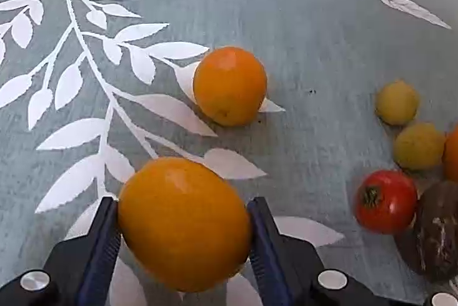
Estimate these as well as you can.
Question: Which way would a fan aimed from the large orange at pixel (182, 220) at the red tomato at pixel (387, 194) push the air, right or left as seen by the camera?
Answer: right

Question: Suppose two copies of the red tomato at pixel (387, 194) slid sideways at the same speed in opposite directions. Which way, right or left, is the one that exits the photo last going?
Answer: left

